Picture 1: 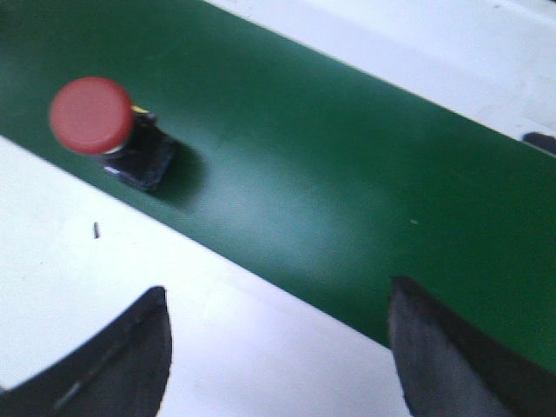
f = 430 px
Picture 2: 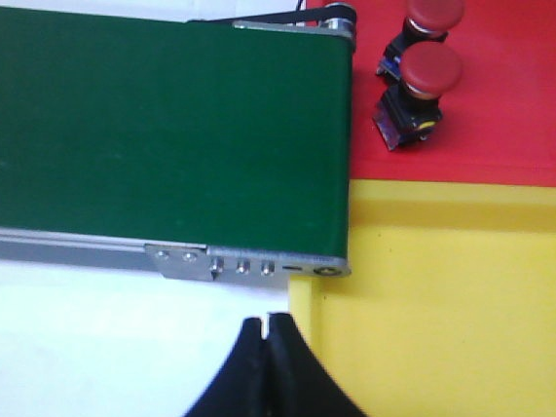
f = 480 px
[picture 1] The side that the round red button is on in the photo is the left.
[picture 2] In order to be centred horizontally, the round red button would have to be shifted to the left.
